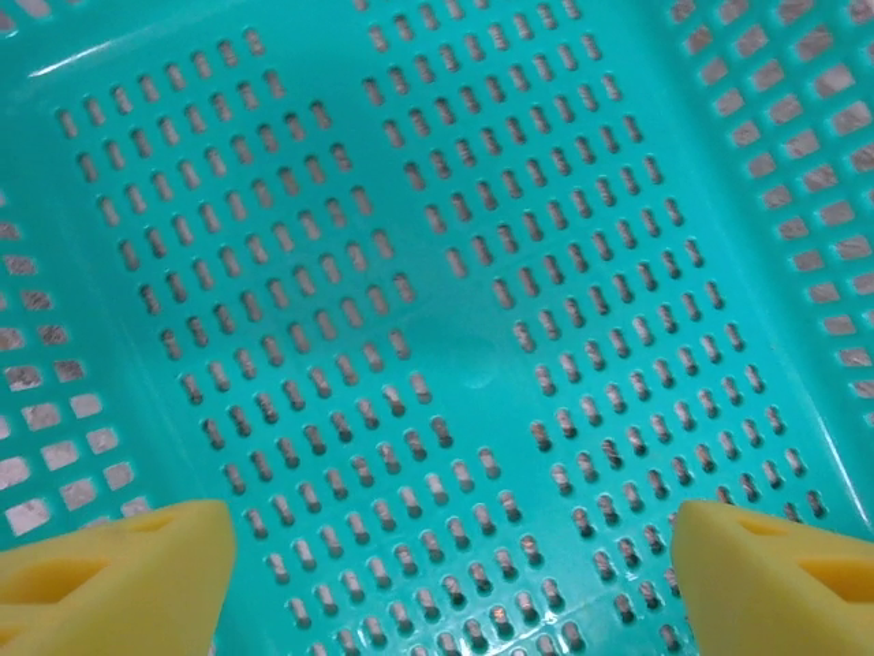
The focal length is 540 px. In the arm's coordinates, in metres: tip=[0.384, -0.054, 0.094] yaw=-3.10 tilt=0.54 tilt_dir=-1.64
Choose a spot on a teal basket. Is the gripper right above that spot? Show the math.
Teal basket: at (451, 286)
Where the gripper would land: (435, 460)
Gap right in the image ≈ 0.005 m
Gap up in the image ≈ 0.056 m
Image right, in the arm's axes = (cos(yaw), sin(yaw)) = (cos(-3.10), sin(-3.10)) = (-0.999, -0.042)
Image up, in the arm's axes = (-sin(yaw), cos(yaw)) = (0.042, -0.999)
Move = gap right · image right + gap up · image up = 0.005 · (-0.999, -0.042) + 0.056 · (0.042, -0.999) = (-0.003, -0.056) m
Goal = tip + move = (0.384, -0.054) + (-0.003, -0.056) = (0.381, -0.110) m
Distance to move = √((-0.003)² + (-0.056)²) = 0.056 m
Lined up (within 0.02 m)? 0.056 ≥ 0.02, so no
